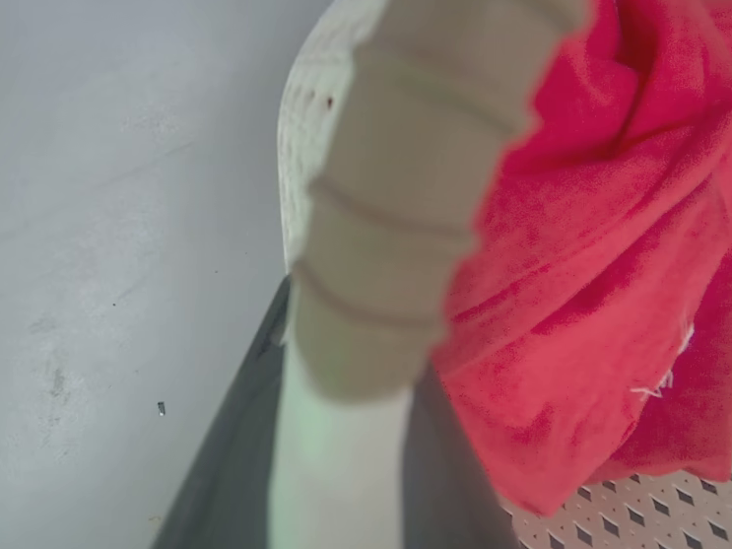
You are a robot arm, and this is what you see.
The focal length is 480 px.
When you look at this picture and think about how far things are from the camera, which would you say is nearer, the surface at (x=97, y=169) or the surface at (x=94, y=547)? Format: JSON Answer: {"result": "surface at (x=97, y=169)"}
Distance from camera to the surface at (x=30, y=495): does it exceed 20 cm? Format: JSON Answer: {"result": true}
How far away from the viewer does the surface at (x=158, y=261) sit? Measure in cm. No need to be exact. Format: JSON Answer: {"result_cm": 40}
